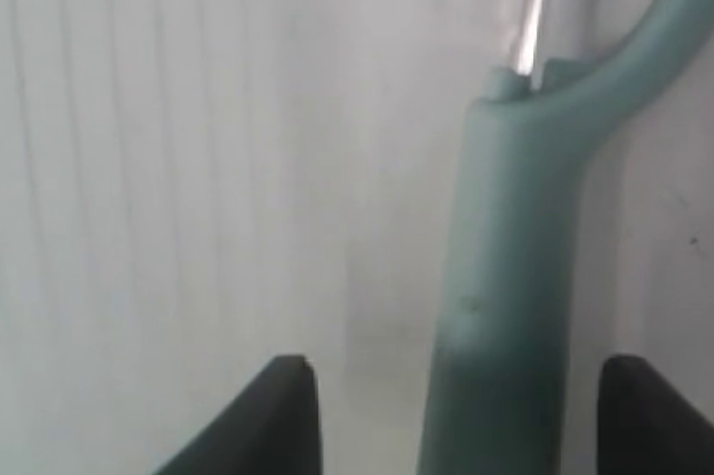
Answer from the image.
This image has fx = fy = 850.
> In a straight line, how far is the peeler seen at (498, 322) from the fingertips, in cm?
1.7 centimetres, roughly.
